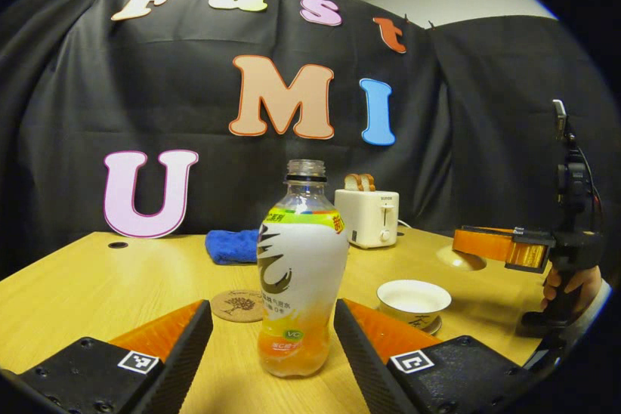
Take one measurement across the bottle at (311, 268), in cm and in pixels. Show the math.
True size ~ 5.9 cm
Edge pixels: (258, 268), (344, 268)
Size in the image = 344 - 258 = 86 px
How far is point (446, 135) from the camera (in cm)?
72.8
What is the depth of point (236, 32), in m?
0.599
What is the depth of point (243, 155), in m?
0.718
